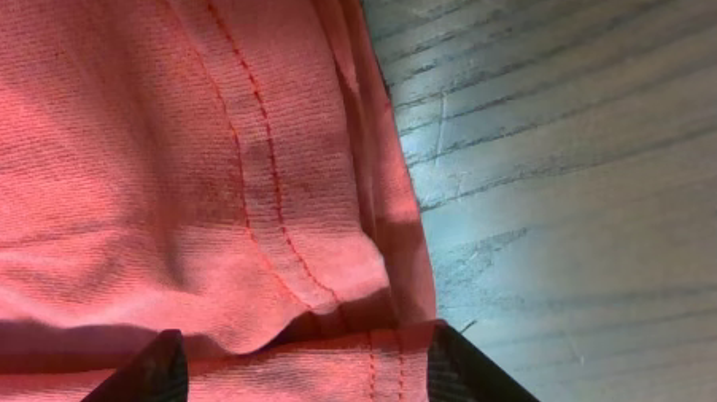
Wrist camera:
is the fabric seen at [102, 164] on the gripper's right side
No

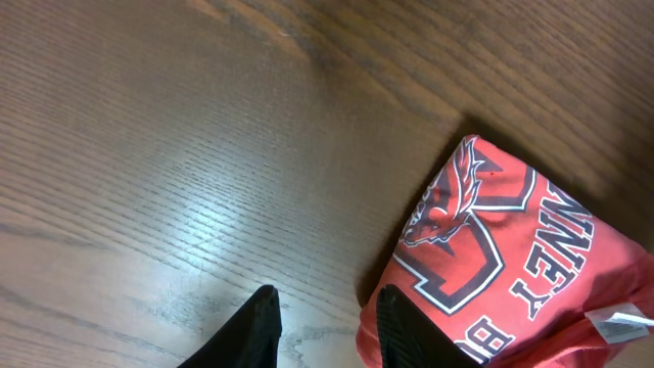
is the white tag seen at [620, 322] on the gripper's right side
Yes

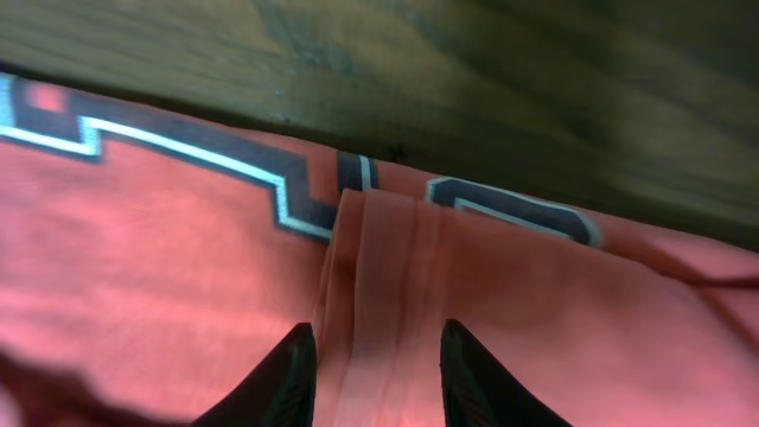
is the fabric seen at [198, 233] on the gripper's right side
No

